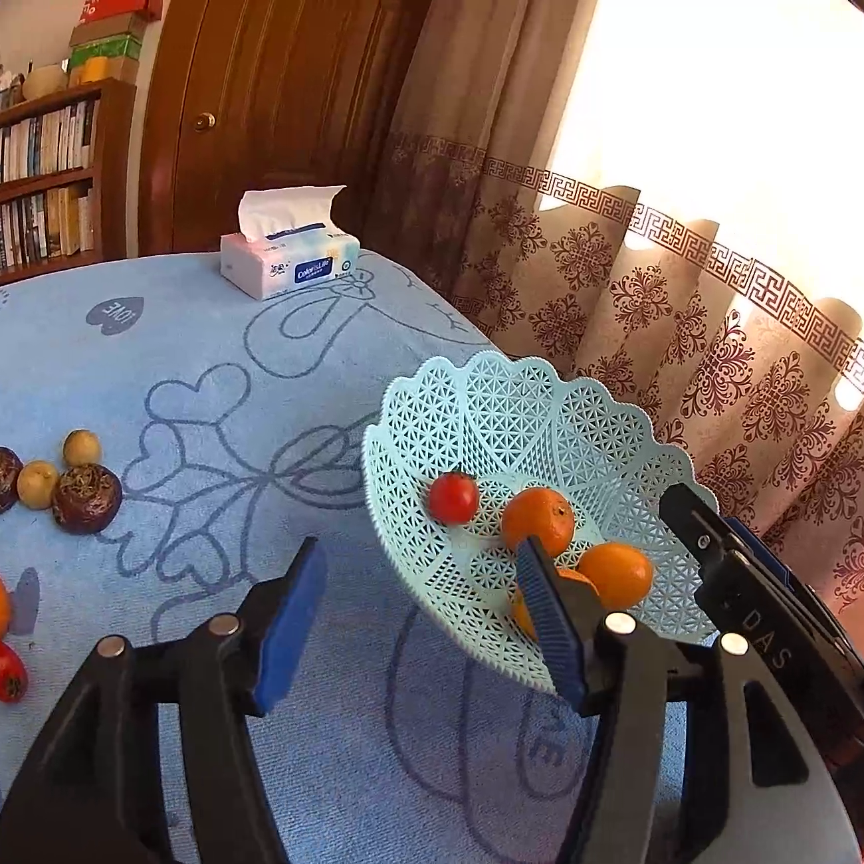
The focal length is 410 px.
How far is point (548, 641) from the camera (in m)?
0.08
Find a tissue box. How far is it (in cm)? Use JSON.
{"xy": [280, 262], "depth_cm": 34.2}
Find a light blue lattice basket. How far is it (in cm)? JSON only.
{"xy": [512, 424], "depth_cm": 27.2}
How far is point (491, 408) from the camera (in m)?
0.27
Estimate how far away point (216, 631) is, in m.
0.07
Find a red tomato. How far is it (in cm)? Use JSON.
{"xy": [453, 493], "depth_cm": 20.7}
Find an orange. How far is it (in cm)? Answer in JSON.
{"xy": [538, 511], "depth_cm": 19.7}
